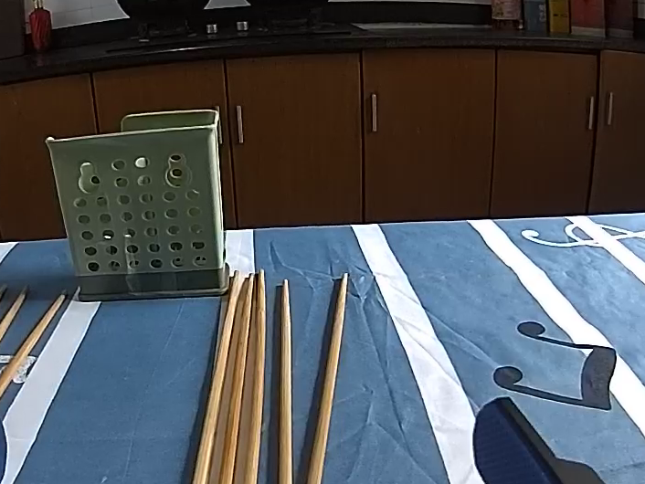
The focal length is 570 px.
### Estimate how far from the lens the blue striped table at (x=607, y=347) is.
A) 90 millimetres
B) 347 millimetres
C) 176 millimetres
B) 347 millimetres

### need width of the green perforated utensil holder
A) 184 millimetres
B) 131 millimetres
B) 131 millimetres

